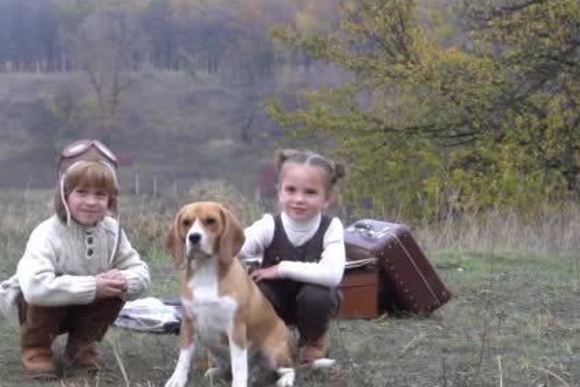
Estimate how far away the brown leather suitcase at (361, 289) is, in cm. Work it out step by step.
Edge pixels: (358, 268), (358, 319)
Physical size: about 32.0 cm
Size in pixels = 319 - 268 = 51 px
Focal length: about 1040 px
Distance = focal length * physical size / size in pixels = 1040 * 32.0 / 51 = 652.5 cm
